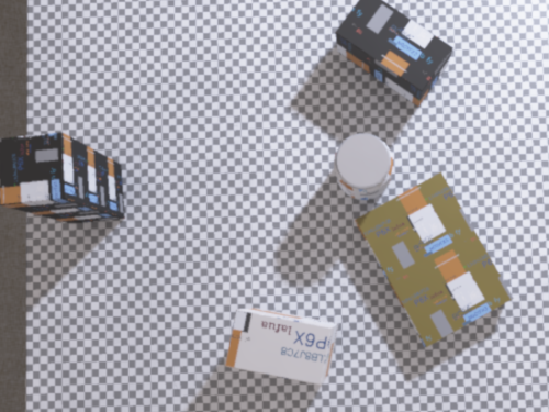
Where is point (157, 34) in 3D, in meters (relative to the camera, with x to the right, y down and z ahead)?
(-0.150, -0.221, 1.084)

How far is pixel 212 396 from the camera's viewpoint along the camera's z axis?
1020 millimetres

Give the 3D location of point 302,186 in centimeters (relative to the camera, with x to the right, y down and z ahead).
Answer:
(3.6, -2.5, 103.8)

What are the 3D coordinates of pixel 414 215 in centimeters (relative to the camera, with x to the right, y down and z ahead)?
(17.0, 1.2, 98.3)

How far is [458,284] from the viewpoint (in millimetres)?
967

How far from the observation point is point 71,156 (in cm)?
89.3

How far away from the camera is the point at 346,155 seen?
940 millimetres

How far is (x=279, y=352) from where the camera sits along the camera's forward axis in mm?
852

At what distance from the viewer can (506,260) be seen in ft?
3.27

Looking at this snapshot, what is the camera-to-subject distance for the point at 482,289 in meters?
0.96

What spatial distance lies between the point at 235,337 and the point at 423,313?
0.802 feet

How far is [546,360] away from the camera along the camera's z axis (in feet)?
3.20

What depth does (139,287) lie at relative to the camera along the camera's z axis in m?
1.05
